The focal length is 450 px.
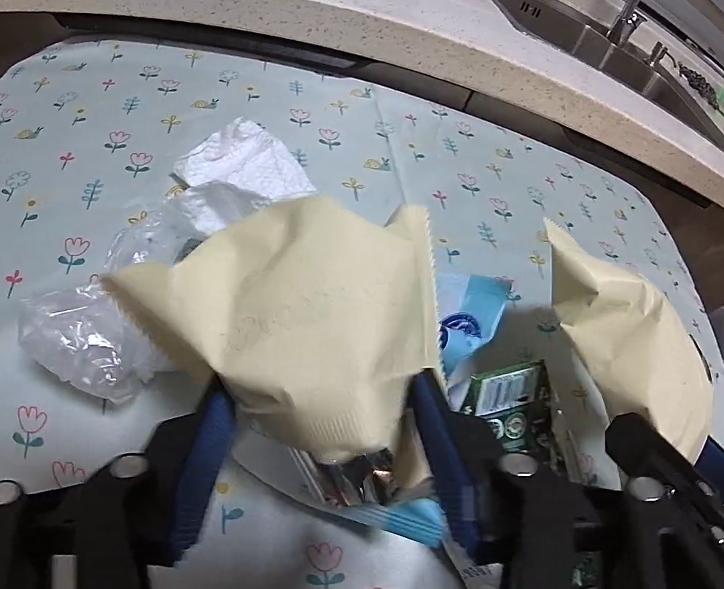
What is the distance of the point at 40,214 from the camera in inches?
8.01

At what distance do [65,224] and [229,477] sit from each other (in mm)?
162

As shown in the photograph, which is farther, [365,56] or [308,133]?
[365,56]

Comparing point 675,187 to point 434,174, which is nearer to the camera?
point 434,174

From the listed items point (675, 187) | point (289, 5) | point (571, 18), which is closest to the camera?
point (289, 5)

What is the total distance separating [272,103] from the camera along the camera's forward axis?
1.033ft

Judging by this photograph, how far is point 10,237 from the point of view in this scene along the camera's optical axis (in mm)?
190

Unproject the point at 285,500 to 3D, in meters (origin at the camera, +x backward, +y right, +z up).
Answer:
(-0.167, -0.029, -0.084)

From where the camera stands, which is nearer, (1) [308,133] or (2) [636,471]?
(2) [636,471]

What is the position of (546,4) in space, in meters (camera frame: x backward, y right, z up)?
(-0.699, 0.381, 0.557)

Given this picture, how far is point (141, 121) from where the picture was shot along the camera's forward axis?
0.27 m

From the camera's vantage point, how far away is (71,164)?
23.0 cm

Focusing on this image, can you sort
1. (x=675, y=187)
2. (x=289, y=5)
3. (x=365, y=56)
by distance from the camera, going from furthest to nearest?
(x=675, y=187), (x=365, y=56), (x=289, y=5)

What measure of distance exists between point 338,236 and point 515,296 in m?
0.19

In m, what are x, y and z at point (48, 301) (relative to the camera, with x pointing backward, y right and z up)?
(-0.131, -0.110, -0.005)

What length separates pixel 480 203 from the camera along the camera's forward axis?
313mm

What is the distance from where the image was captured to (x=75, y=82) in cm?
27.5

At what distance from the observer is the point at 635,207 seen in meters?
0.40

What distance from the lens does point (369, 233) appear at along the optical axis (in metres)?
0.11

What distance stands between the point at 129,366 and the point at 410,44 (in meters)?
0.32

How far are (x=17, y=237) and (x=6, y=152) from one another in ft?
0.27

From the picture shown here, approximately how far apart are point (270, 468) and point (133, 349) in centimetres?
6.7

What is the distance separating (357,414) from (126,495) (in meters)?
0.05
